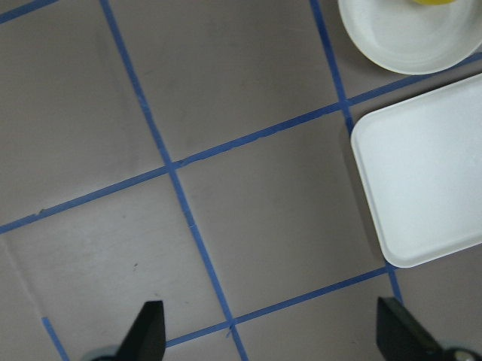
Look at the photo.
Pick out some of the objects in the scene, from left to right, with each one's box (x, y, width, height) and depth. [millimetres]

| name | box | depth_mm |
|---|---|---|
| white round plate | [339, 0, 143, 74] | 434 |
| white rectangular tray | [351, 74, 131, 193] | 466 |

